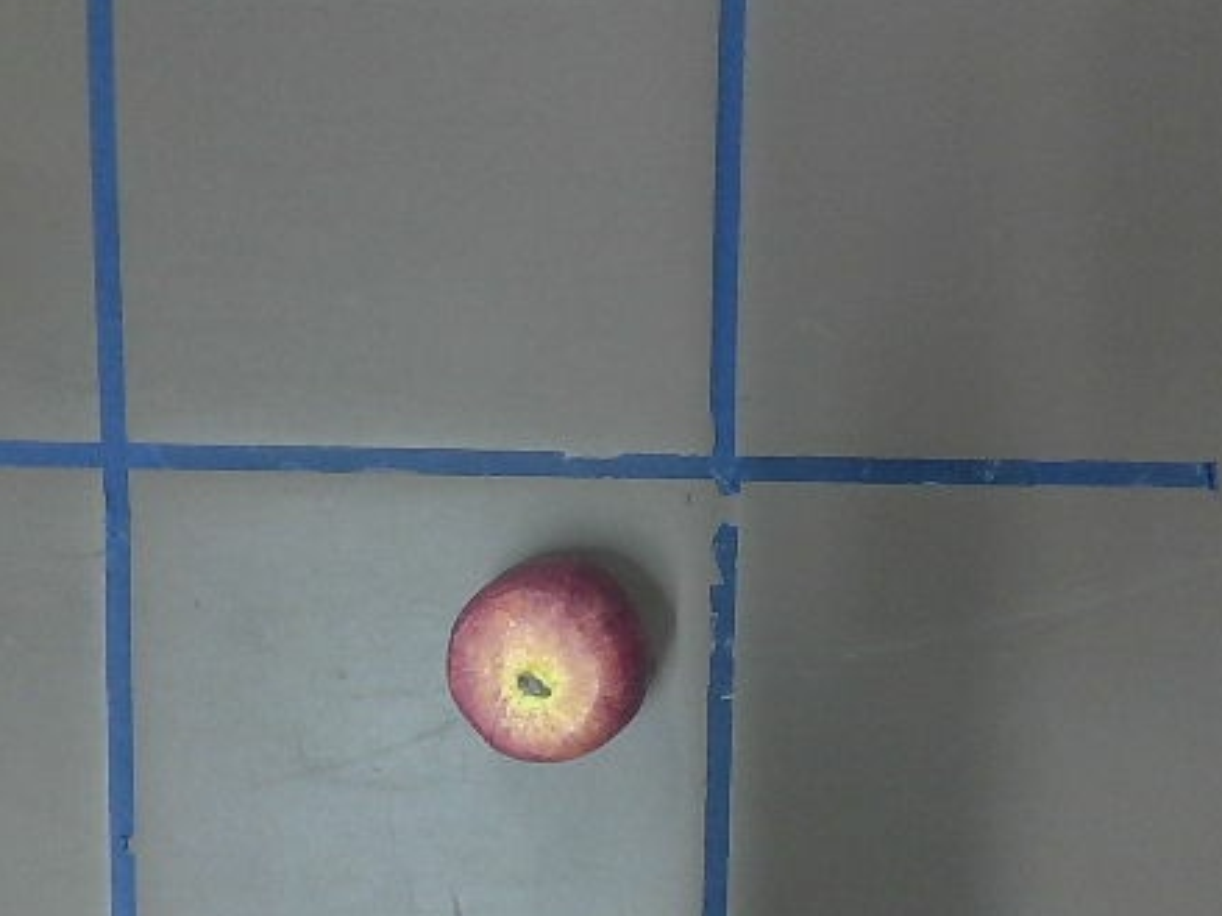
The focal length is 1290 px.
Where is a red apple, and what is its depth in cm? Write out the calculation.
Position in the image: (546, 655)
Endpoints: (471, 720), (629, 601)
Apparent size = √((629 − 471)² + (720 − 601)²) = 198 px
True size ≈ 7.1 cm
Depth = focal length × true size / apparent size = 1290 × 7.1 / 198 = 46.3 cm
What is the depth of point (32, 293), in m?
0.498
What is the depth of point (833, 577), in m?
0.509
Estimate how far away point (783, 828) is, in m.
0.521
